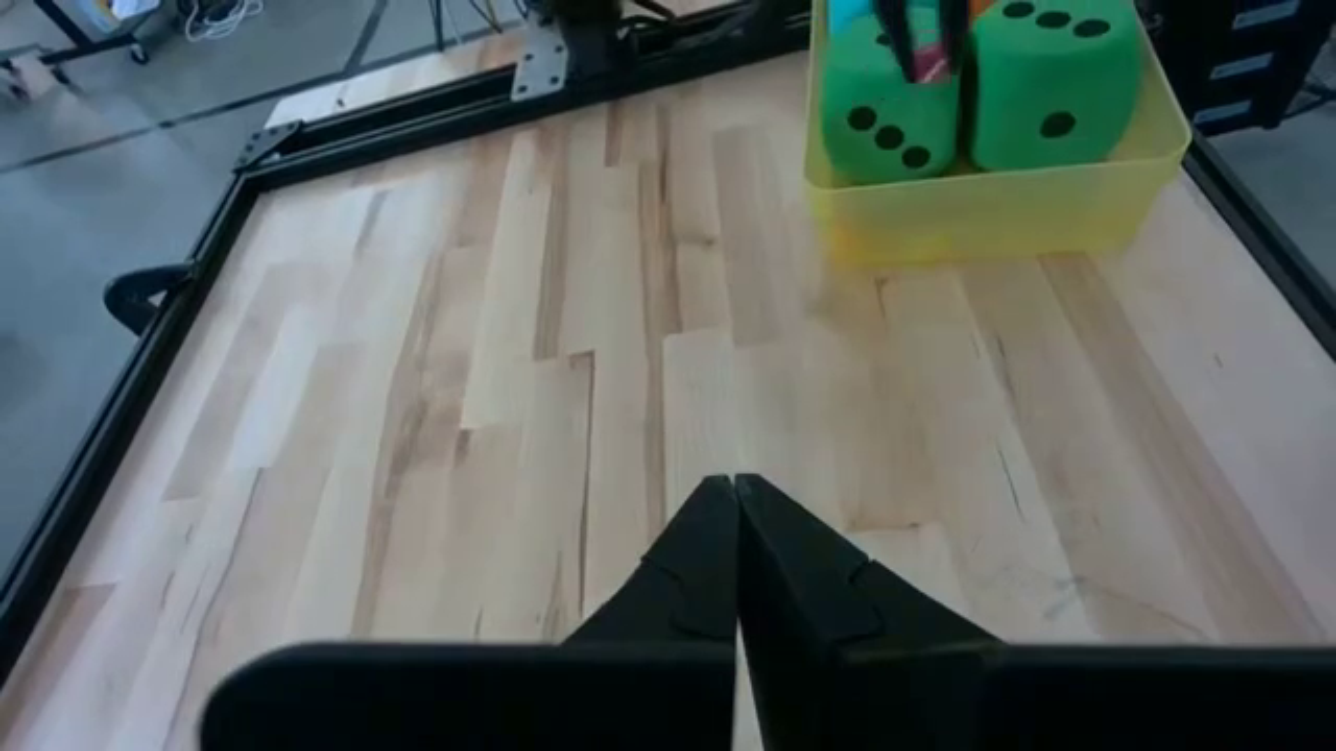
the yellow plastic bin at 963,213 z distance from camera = 36 cm
